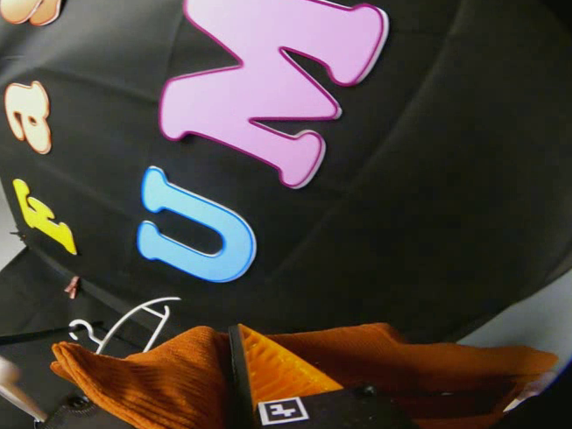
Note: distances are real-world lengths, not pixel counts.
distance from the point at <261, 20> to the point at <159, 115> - 24.9 cm
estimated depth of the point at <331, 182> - 43.8 cm
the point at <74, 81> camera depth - 37.8 cm
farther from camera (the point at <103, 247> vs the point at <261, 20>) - the point at <103, 247>
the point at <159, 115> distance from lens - 41.1 cm
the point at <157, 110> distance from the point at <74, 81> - 22.2 cm
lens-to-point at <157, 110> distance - 40.6 cm
